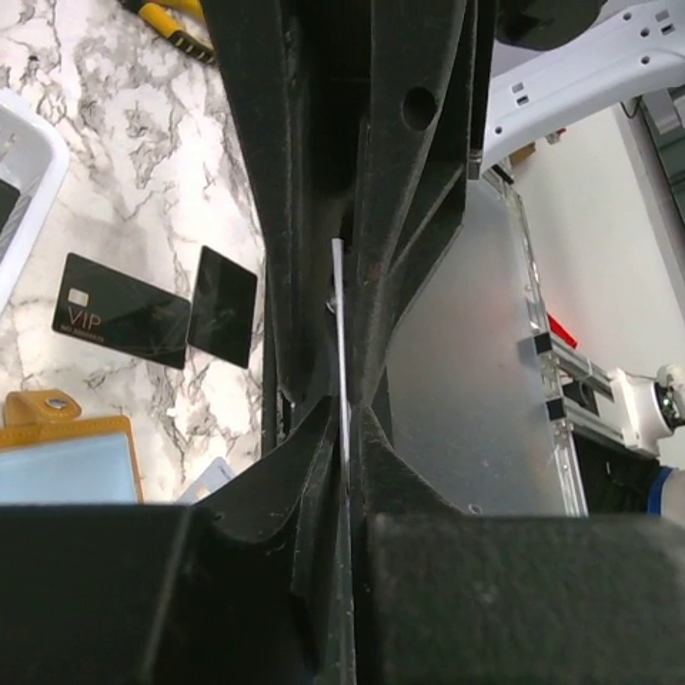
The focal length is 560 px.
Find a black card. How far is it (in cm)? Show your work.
Pixel: (107, 307)
Edge pixels: (61, 291), (186, 331)
Apparent size = √((186 - 61)² + (331 - 291)²) = 131 px
Physical size ≈ 8.2 cm
Distance = focal length · physical size / apparent size = 560 · 8.2 / 131 = 35.1 cm
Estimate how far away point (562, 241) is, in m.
2.714
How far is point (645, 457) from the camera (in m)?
1.080
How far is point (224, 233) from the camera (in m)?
0.441
